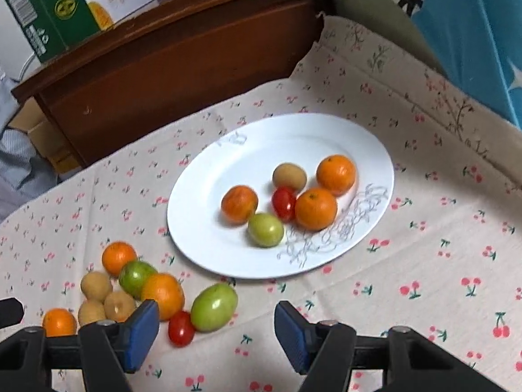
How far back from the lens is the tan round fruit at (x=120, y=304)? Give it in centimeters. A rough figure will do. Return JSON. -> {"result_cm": 25}
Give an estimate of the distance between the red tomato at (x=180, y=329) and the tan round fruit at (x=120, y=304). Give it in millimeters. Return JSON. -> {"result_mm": 57}
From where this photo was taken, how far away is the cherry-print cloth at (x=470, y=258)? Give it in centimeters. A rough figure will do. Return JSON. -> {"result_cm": 18}
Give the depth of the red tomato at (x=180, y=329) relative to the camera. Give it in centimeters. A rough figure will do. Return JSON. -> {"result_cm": 22}
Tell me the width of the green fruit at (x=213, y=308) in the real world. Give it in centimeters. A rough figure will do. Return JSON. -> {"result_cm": 4}
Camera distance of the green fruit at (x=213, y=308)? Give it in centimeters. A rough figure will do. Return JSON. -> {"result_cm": 22}
